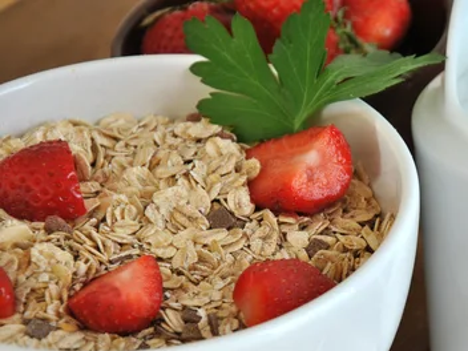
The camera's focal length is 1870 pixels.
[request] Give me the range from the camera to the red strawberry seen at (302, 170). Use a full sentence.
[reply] The camera sees the red strawberry seen at (302, 170) at a depth of 537 mm.
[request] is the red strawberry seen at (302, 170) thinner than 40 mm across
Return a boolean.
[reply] True
